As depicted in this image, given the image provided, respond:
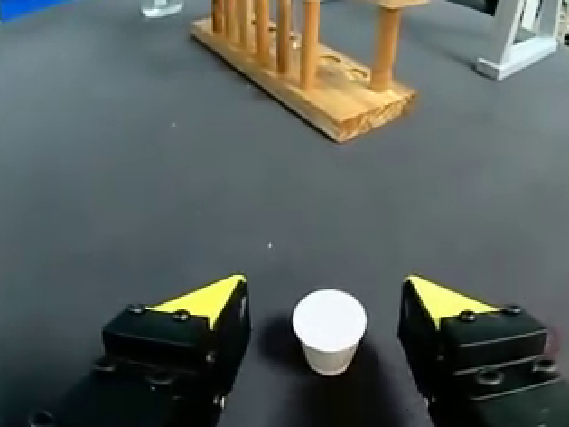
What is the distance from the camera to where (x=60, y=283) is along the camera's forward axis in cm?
14.8

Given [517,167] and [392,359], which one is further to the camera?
[517,167]

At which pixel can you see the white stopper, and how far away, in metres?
(329, 330), 0.106 metres

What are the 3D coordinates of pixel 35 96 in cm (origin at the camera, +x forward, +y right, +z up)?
(27.6, -22.6, 9.0)

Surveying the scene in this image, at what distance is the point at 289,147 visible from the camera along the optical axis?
8.44 inches

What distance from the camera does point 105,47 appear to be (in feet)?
1.154

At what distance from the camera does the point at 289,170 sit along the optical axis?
199 millimetres

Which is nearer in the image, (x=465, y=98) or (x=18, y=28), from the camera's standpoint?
(x=465, y=98)

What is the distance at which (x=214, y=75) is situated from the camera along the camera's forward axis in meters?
0.287

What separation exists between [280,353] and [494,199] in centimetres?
13.1

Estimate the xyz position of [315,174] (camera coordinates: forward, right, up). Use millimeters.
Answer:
(197, 16, 20)

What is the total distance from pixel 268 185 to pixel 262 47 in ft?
0.416

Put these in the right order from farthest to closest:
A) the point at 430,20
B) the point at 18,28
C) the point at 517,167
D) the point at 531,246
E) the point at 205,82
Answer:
the point at 18,28 → the point at 430,20 → the point at 205,82 → the point at 517,167 → the point at 531,246

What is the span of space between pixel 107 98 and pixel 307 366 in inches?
9.66

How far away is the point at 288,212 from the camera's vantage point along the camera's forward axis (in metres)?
0.178

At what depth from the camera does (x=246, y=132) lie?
0.226 m

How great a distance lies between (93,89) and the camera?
0.914ft

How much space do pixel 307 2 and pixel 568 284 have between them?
0.665ft
